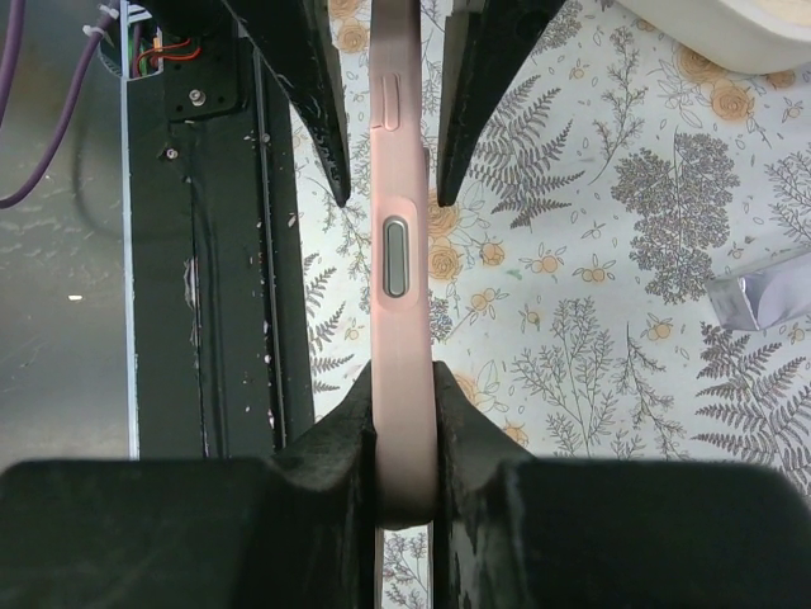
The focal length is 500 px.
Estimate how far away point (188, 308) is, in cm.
41.8
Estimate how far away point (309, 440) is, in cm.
8.7
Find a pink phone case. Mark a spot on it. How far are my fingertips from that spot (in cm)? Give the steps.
Where the fingertips would meet: at (404, 374), depth ≈ 14.9 cm
Pink phone case: at (403, 411), depth ≈ 9.5 cm
Forward = object depth - fingertip depth = 9.5 - 14.9 = -5.4 cm
Right of the fingertips ≈ 0.0 cm
Down from the fingertips ≈ 0.0 cm
Total distance = √(forward² + right² + down²) = √((-5.4)² + 0.0² + 0.0²) = 5.4 cm
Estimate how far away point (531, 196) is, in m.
0.387
